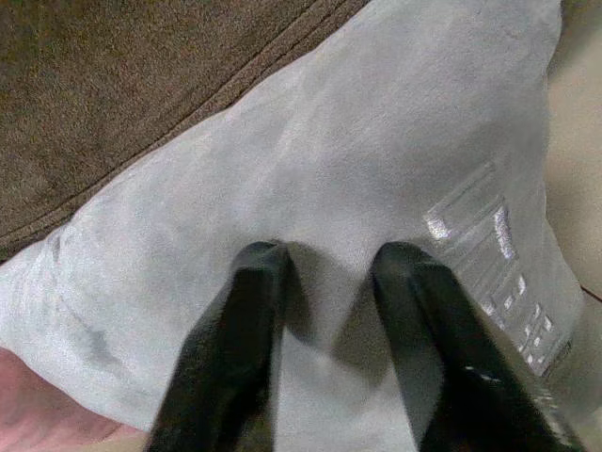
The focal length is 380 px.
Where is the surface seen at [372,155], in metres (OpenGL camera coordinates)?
(0.018, 0.017, -0.097)

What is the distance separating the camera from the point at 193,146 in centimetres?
11.4

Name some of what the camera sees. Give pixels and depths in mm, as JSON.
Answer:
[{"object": "grey pillow", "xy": [376, 170], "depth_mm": 97}]

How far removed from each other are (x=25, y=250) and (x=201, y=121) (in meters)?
0.08

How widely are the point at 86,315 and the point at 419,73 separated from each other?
0.408ft

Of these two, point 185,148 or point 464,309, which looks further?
point 185,148

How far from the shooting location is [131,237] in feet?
0.37

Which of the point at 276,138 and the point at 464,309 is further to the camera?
the point at 276,138

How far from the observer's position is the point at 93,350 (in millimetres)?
132

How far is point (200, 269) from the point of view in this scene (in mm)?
107

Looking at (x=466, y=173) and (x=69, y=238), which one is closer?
(x=466, y=173)

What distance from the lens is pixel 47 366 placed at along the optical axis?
5.89 inches

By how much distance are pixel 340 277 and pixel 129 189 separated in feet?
0.23

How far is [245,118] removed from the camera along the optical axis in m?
0.11

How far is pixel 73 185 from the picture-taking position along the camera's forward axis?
12.9cm

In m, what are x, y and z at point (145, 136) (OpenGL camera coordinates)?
(-0.050, 0.028, -0.124)

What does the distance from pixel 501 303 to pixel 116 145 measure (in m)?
0.14

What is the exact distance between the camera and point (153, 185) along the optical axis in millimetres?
115
